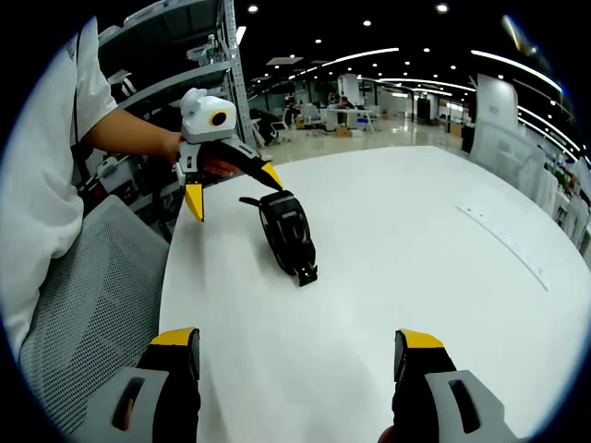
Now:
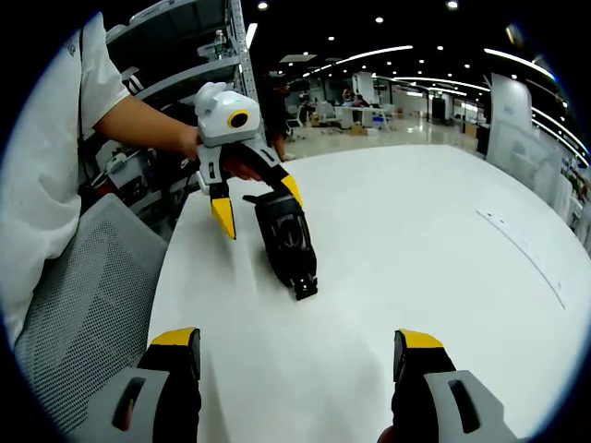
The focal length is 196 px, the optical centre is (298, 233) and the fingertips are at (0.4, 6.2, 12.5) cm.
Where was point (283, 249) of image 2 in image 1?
[288, 241]
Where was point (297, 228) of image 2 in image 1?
[300, 223]
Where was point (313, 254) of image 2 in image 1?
[312, 246]
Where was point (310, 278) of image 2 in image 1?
[311, 266]
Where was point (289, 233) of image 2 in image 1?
[293, 227]
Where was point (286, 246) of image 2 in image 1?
[291, 238]
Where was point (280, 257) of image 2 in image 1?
[285, 249]
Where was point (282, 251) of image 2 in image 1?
[287, 243]
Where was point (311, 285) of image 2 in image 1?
[312, 272]
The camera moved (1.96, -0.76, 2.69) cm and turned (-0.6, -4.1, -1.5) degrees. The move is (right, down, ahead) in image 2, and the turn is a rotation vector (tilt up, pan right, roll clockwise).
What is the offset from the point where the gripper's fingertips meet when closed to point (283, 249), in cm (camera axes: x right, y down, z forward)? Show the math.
Match in image 1: (288, 241)
Lens distortion: small
With the camera's turn undone = (288, 241) rotated by (0.6, 4.1, 1.5) degrees = (302, 239)
Parallax in x = 302 - 283 = 19 px
Pixels from centre = 302 - 298 = 4 px
Depth = (focal length * move right - pixels from centre * move ahead) / parallax = (196 * 1.96 - 4 * 2.69) / 19 = (384.16 - 10.76) / 19 = 373.4 / 19 = 19.7 cm
Right of the camera = (x - centre x) * depth / focal length = (283 - 298) * 19.7 / 196 = -1.5 cm
Down from the camera = (y - centre y) * depth / focal length = (249 - 233) * 19.7 / 196 = 1.6 cm
Offset = (right, down, depth) - fingertips = (-1.5, 1.6, 19.7) - (0.4, 6.2, 12.5) = (-1.9, -4.6, 7.2) cm
If I closed now, would that point be between the fingertips? no
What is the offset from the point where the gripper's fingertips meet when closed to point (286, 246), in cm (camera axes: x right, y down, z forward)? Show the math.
Match in image 1: (291, 238)
Lens distortion: small
With the camera's turn undone = (291, 238) rotated by (0.6, 4.1, 1.5) degrees = (305, 236)
Parallax in x = 305 - 286 = 19 px
Pixels from centre = 305 - 298 = 7 px
Depth = (focal length * move right - pixels from centre * move ahead) / parallax = (196 * 1.96 - 7 * 2.69) / 19 = (384.16 - 18.83) / 19 = 365.33 / 19 = 19.2 cm
Right of the camera = (x - centre x) * depth / focal length = (286 - 298) * 19.2 / 196 = -1.2 cm
Down from the camera = (y - centre y) * depth / focal length = (246 - 233) * 19.2 / 196 = 1.3 cm
Offset = (right, down, depth) - fingertips = (-1.2, 1.3, 19.2) - (0.4, 6.2, 12.5) = (-1.6, -4.9, 6.7) cm
If I closed now, would that point be between the fingertips? no
